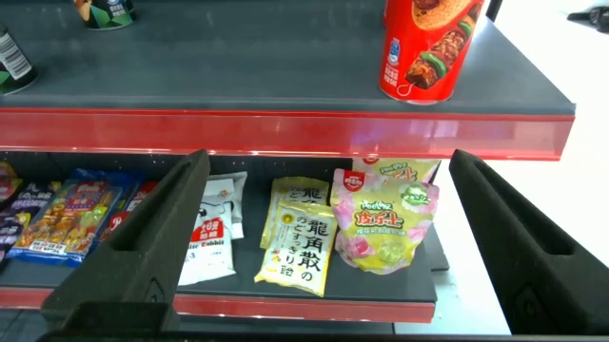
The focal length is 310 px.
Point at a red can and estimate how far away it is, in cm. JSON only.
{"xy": [429, 47], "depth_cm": 23.0}
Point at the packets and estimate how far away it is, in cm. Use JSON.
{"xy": [386, 228], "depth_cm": 54.5}
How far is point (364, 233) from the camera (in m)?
0.56
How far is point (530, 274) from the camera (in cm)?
8.0
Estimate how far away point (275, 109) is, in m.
0.26
